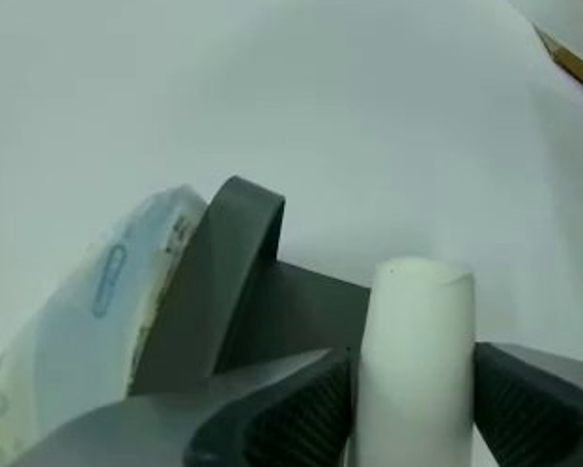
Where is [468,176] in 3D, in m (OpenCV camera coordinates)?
(0.160, -0.053, 0.222)

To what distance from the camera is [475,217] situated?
20.7 cm

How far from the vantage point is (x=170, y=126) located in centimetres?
20.7

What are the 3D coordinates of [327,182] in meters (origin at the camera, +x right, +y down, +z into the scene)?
(0.025, -0.037, 0.205)

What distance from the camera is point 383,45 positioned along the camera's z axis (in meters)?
0.274

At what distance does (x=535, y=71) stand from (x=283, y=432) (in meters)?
0.628

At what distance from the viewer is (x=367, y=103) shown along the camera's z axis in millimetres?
236

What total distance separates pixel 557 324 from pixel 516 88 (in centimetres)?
35.6

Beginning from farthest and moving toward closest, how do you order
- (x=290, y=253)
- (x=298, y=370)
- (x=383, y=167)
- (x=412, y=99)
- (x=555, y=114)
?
(x=555, y=114), (x=412, y=99), (x=383, y=167), (x=290, y=253), (x=298, y=370)

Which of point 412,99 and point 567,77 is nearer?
point 412,99

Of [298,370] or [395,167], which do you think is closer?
[298,370]

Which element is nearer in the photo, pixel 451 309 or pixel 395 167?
pixel 451 309

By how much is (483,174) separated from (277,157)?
0.194m

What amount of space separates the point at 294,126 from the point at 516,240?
225mm

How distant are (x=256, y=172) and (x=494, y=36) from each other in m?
0.524

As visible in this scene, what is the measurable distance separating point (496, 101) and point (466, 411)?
37.0 centimetres

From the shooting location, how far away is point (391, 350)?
0.285 feet

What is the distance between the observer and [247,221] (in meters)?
0.103

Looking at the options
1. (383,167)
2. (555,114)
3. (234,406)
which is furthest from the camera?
(555,114)

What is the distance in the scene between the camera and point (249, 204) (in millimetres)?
105

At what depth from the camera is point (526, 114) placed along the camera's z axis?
27.8 centimetres

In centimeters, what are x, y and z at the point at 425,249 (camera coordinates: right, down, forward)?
(9.7, 1.3, 19.3)

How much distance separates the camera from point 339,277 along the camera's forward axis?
183mm
